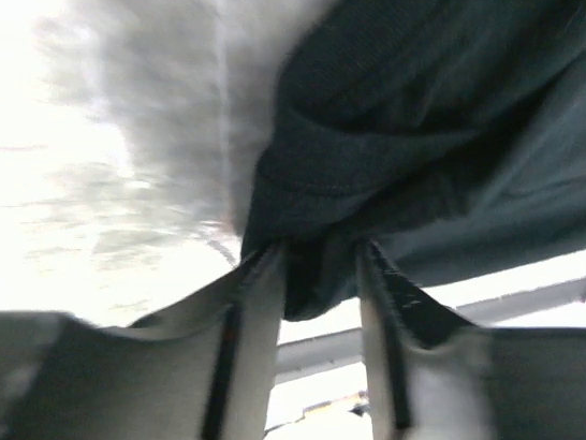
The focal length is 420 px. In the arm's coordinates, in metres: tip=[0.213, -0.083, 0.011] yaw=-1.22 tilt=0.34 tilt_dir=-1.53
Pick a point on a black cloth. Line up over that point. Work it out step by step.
Black cloth: at (480, 119)
Spot straight below the gripper: (322, 244)
Offset right in the picture ≈ 0.047 m
Offset up in the picture ≈ 0.049 m
Picture right, in the arm's axes = (cos(yaw), sin(yaw)) = (cos(-1.22), sin(-1.22)) = (0.344, -0.939)
Picture up, in the arm's axes = (-sin(yaw), cos(yaw)) = (0.939, 0.344)
Move = offset right × picture right + offset up × picture up = 0.047 × (0.344, -0.939) + 0.049 × (0.939, 0.344) = (0.062, -0.027) m
Goal = tip + move = (0.213, -0.083) + (0.062, -0.027) = (0.275, -0.110) m
Distance to move = √(0.062² + (-0.027)²) = 0.068 m
Already lined up (within 0.02 m)? 0.068 ≥ 0.02, so no
